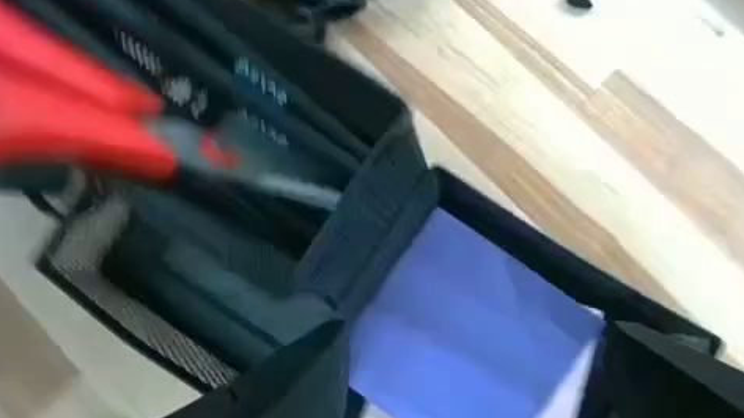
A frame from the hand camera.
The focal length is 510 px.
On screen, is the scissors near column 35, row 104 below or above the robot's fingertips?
above
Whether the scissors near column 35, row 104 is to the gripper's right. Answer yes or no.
no
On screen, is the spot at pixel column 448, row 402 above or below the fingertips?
below
